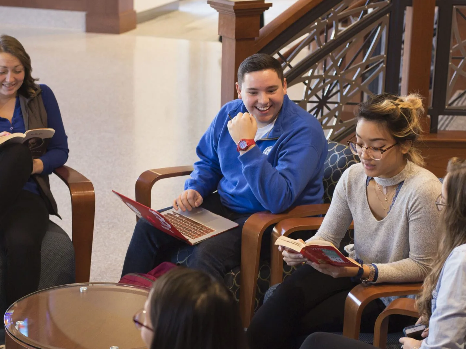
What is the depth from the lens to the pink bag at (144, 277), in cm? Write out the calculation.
Edges: (119, 283), (177, 265)
Real size parallel to the image plane ≈ 20.1 cm
Apparent size = √((177 − 119)² + (283 − 265)²) = 61 px
Focal length ≈ 760 px
Distance = focal length × real size / apparent size = 760 × 20.1 / 61 = 250.4 cm
